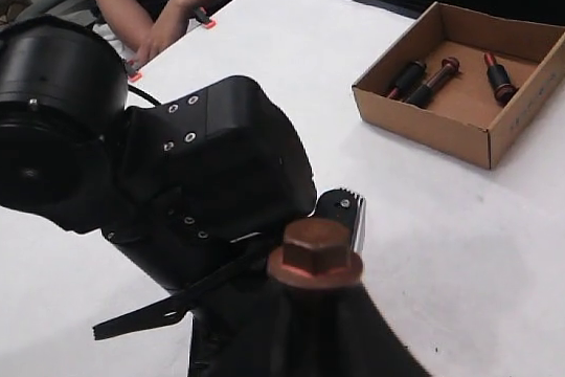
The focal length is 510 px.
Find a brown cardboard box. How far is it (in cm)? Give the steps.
Position in the image: (419, 123)
Edge pixels: (393, 45), (543, 104)
Size in the image = sqrt((543 - 393)^2 + (104 - 45)^2) = 161 px
Physical size: about 15.2 cm
Distance = focal length * physical size / size in the image = 510 * 15.2 / 161 = 48.1 cm
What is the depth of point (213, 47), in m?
0.681
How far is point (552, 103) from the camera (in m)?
0.475
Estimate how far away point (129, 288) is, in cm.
47.3
